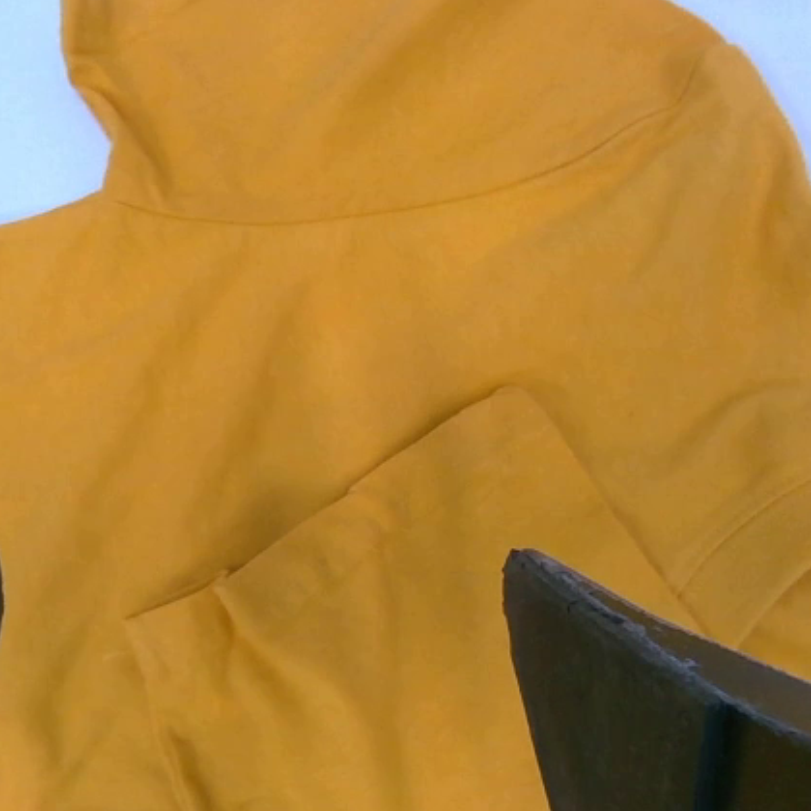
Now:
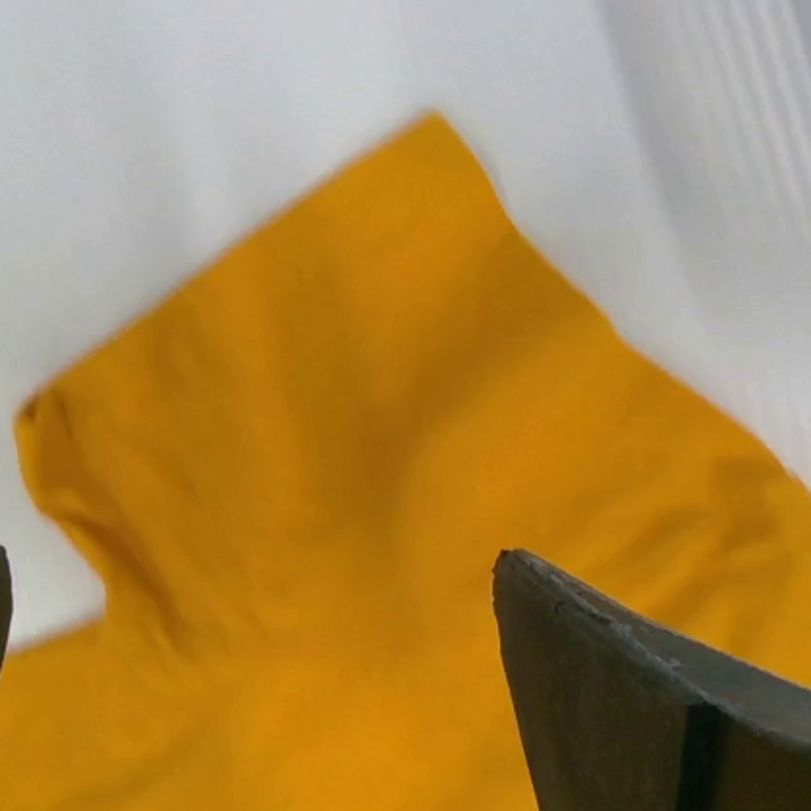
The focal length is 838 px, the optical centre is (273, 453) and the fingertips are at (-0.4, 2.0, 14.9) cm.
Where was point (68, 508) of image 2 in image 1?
[96, 84]
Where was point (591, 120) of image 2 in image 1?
out of view
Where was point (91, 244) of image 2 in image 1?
out of view
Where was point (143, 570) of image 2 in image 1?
[149, 146]
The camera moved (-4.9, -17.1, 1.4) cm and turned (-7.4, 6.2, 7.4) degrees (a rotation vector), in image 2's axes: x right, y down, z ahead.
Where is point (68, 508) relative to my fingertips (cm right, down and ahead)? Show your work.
Match in image 1: (96, 84)
Lens distortion: small
Corrected for the turn = (96, 84) rotated by (7.4, -6.2, -7.4) degrees = (-76, -34)
Parallax in y = -34 - 508 = -542 px
Pixels from centre = -34 - 453 = -487 px
Depth = (focal length * move down - pixels from centre * move ahead) / parallax = (838 * (-17.1) - (-487) * 1.4) / (-542) = (-14329.8 - (-681.8)) / (-542) = -13648 / (-542) = 25.2 cm
Right of the camera = (x - centre x) * depth / focal length = (68 - 273) * 25.2 / 838 = -6.2 cm
Down from the camera = (y - centre y) * depth / focal length = (508 - 453) * 25.2 / 838 = 1.7 cm
From the fingertips = (right, down, depth) - fingertips = (-6.2, 1.7, 25.2) - (-0.4, 2.0, 14.9) = (-5.8, -0.3, 10.3) cm
Between the fingers? no
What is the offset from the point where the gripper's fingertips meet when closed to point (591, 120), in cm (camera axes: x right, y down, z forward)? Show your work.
Match in image 1: out of view, so can't triangulate
Depth: about 23.8 cm
Right of the camera: about 9.1 cm
Down from the camera: about -9.6 cm
From the fingertips = (right, down, depth) - fingertips = (9.1, -9.6, 23.8) - (-0.4, 2.0, 14.9) = (9.5, -11.6, 8.9) cm
Between the fingers? no
